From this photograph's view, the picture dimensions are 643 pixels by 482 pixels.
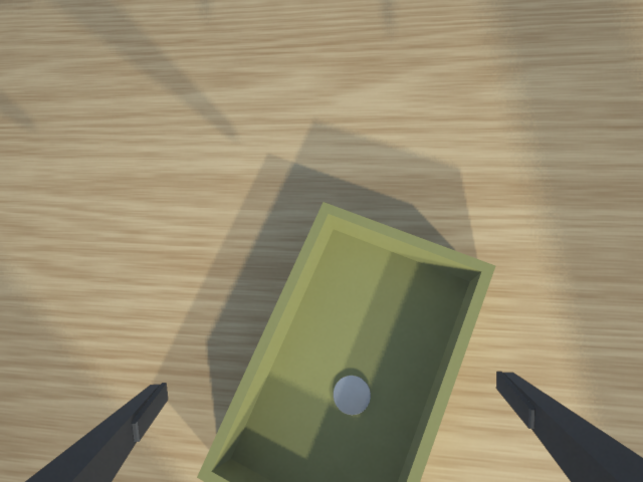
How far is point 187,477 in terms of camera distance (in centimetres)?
23.7

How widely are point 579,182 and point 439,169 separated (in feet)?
0.272

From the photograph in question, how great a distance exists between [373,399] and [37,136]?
30.8cm

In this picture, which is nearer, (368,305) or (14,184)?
(368,305)

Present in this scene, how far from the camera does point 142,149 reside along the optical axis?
0.990 ft

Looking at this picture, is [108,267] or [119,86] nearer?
[108,267]

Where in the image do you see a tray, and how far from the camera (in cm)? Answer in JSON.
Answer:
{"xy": [363, 329], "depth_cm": 24.4}

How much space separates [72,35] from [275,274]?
26.8cm

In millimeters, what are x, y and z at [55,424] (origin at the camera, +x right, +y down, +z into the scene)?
(-162, 112, 255)

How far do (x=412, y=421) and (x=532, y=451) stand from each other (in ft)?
0.207

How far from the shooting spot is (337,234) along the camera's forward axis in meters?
0.262

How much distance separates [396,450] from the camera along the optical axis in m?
0.225

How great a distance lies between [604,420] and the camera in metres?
0.219

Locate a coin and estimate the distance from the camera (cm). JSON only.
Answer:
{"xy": [352, 395], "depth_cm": 23.3}

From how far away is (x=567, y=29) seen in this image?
0.285 m

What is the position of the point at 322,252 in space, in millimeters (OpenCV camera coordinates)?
(0, 7, 258)

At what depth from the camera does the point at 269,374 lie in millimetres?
244

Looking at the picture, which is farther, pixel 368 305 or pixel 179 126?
pixel 179 126

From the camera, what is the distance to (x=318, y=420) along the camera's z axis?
234 mm
